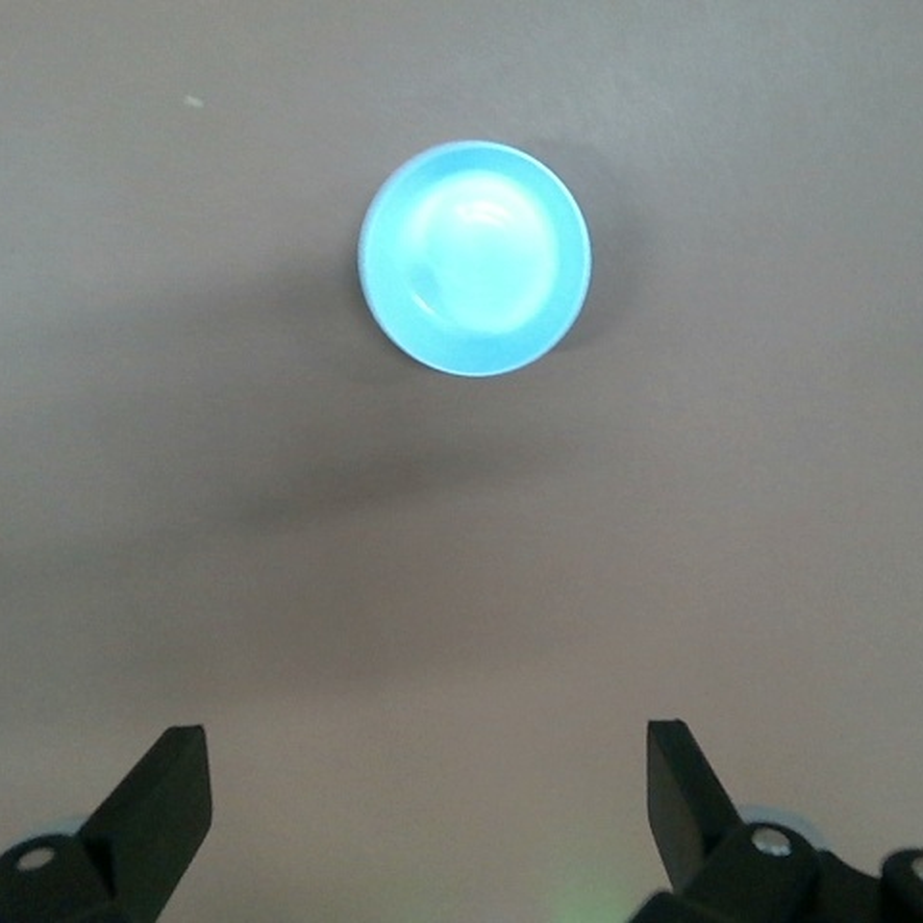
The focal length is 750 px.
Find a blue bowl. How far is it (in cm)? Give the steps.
Position in the image: (473, 258)
Opposite edges: (474, 141), (474, 375)
Size in pixels = 375 - 141 = 234 px
Physical size: about 12.5 cm
Depth = focal length * physical size / size in pixels = 750 * 12.5 / 234 = 40.1 cm
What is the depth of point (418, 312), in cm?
43.6
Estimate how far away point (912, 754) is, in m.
0.547
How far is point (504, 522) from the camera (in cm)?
49.1
